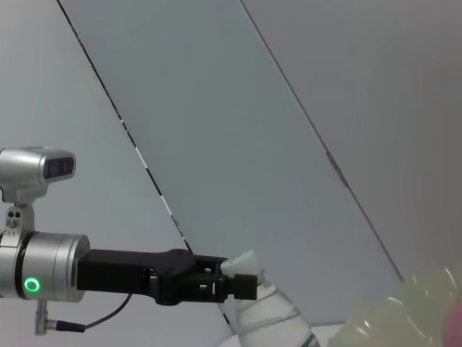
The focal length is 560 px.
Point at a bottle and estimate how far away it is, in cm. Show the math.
Location: (269, 321)
Edge pixels: (237, 326), (285, 295)
Size in the image = √((285 - 237)² + (326 - 295)²) = 57 px
True size ≈ 4.6 cm
Distance from the camera = focal length · true size / size in the image = 560 · 4.6 / 57 = 45.2 cm
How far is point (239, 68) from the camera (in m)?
0.724
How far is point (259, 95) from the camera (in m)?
0.712
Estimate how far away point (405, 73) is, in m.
0.546
